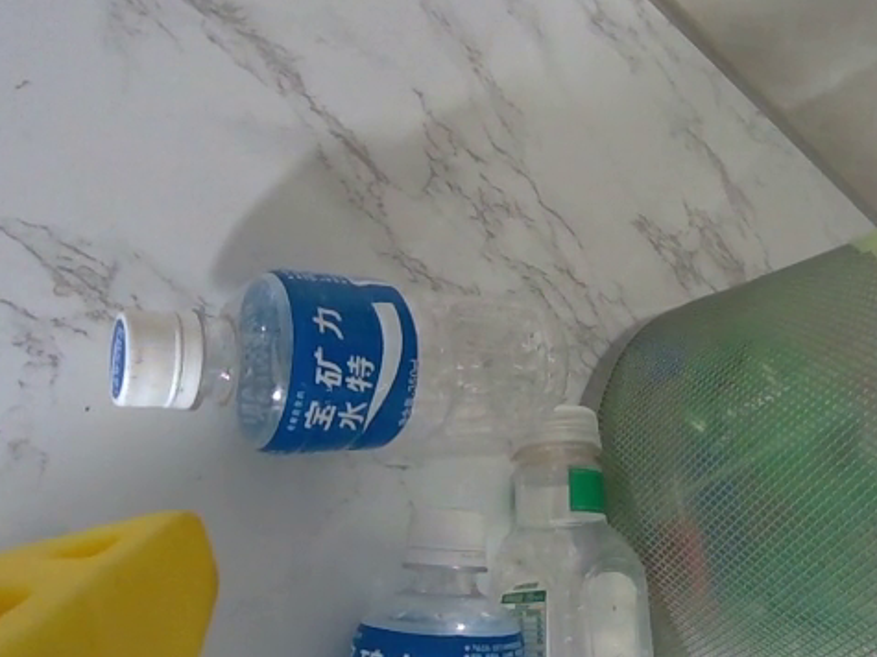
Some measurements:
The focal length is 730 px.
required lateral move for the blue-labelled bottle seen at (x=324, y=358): left
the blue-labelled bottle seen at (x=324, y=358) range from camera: 22.9 centimetres
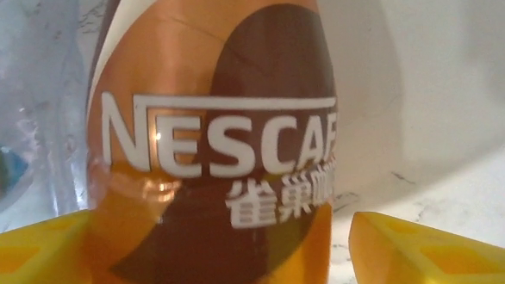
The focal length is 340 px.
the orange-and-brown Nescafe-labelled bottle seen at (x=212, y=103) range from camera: 5.5 centimetres
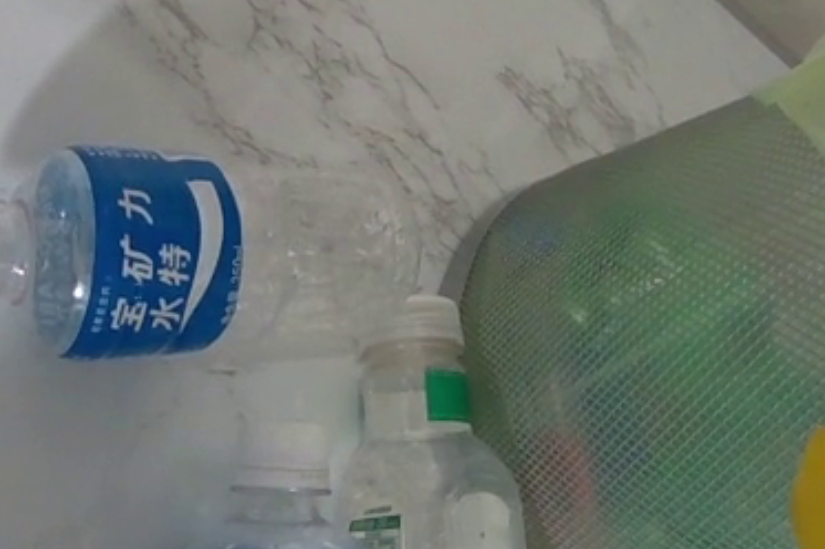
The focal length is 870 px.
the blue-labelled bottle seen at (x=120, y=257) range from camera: 23.4 centimetres
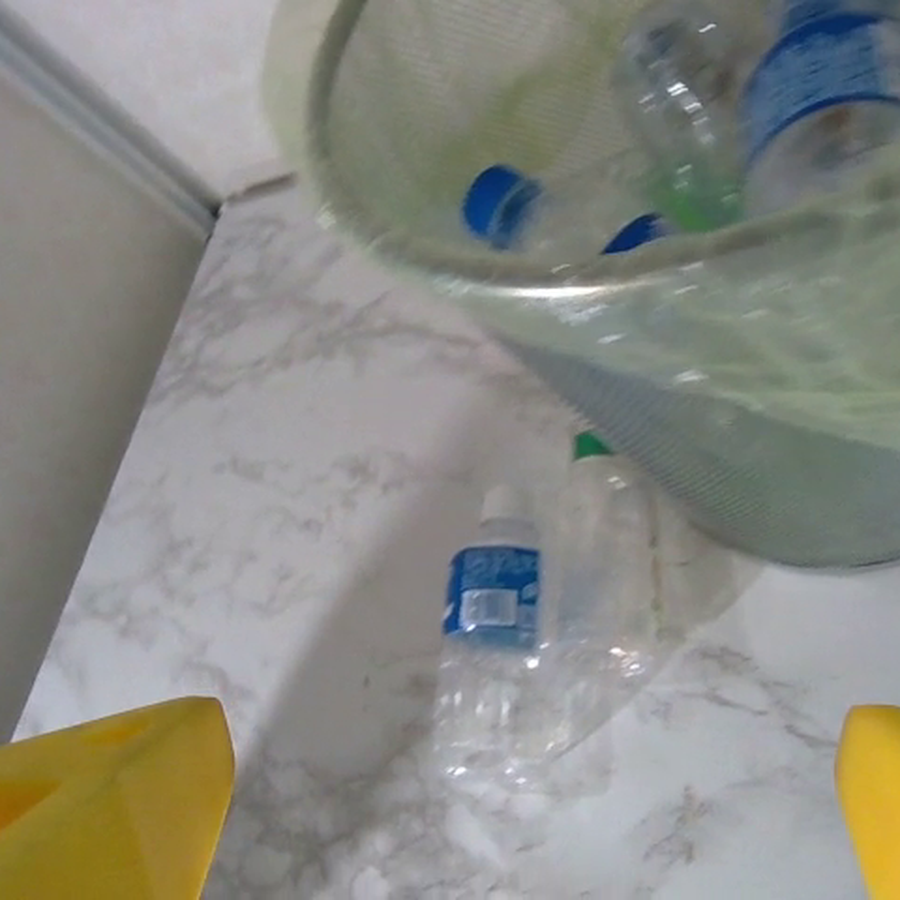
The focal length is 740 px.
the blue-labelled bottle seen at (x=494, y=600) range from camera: 39.0 centimetres
